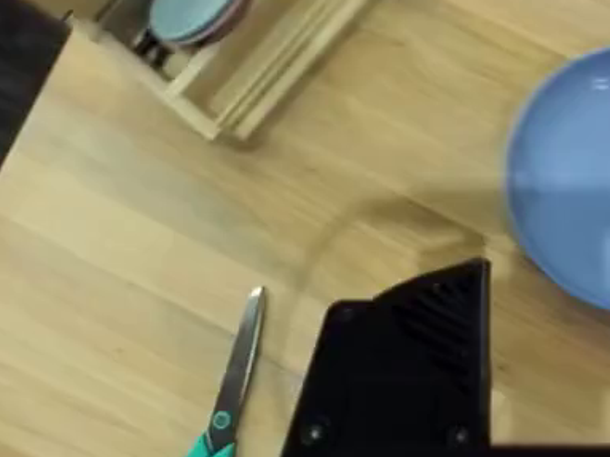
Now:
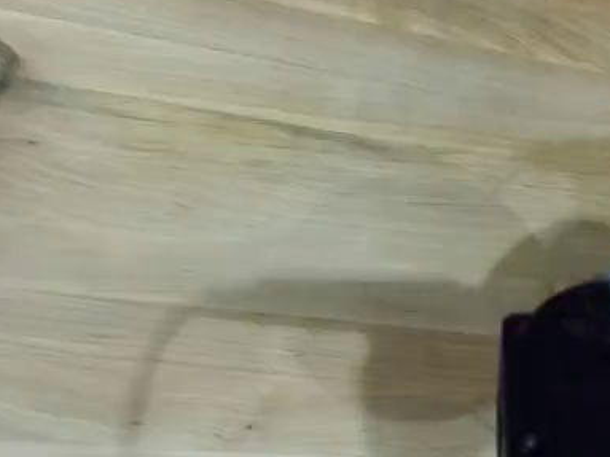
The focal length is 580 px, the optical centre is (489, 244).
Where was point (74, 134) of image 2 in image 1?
[434, 45]
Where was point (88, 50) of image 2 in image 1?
out of view
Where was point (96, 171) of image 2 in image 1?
[442, 84]
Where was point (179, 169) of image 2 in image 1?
[510, 103]
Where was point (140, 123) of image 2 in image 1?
[491, 49]
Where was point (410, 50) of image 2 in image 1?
out of view
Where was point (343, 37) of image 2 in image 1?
out of view
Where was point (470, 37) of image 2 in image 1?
out of view
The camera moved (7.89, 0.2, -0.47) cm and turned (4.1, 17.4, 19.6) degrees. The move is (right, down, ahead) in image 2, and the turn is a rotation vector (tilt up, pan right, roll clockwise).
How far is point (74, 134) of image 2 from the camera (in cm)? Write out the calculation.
In image 1: (434, 45)
Lens distortion: small
With the camera's turn undone = (434, 45) rotated by (-4.1, -17.4, -19.6) degrees = (188, 137)
Parallax in x = 188 - 74 = 114 px
Pixels from centre = 188 - 489 = -301 px
Depth = (focal length * move right - pixels from centre * move ahead) / parallax = (580 * 7.89 - (-301) * (-0.47)) / 114 = (4576.2 - 141.47) / 114 = 4434.73 / 114 = 38.9 cm
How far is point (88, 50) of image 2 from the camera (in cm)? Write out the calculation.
In image 1: out of view, so can't triangulate
Estimated depth ≈ 40.1 cm
